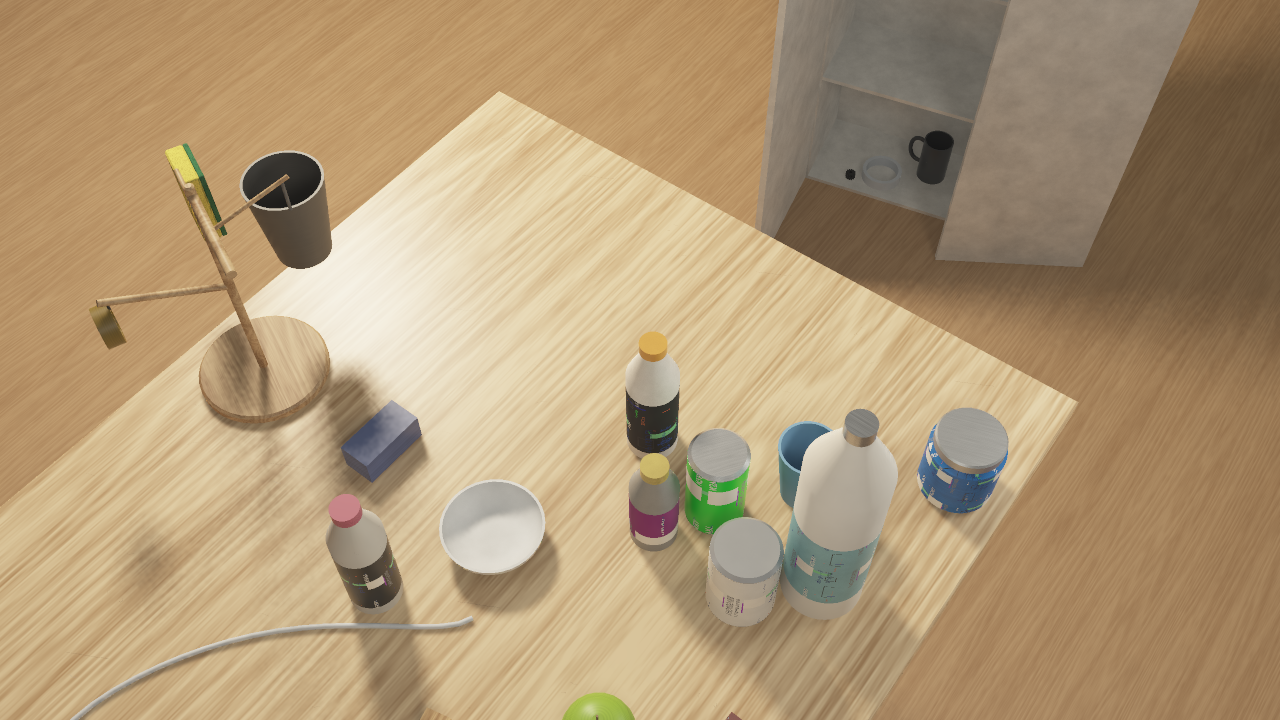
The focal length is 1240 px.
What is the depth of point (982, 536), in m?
1.37
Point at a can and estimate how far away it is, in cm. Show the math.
Position in the image: (743, 571)
Edges: (708, 566), (778, 577)
Apparent size = sqrt((778 - 708)^2 + (577 - 566)^2) = 71 px
Physical size ≈ 7.0 cm
Distance = focal length * physical size / apparent size = 1240 * 7.0 / 71 = 122.3 cm
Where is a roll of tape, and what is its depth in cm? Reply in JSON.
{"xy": [107, 326], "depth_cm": 129.8}
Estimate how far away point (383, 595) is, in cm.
128.8
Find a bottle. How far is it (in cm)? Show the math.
Position in the image: (363, 556)
Edges: (335, 564), (388, 543)
Apparent size = sqrt((388 - 335)^2 + (564 - 543)^2) = 57 px
Physical size ≈ 5.4 cm
Distance = focal length * physical size / apparent size = 1240 * 5.4 / 57 = 117.5 cm
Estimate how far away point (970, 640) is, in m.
2.29
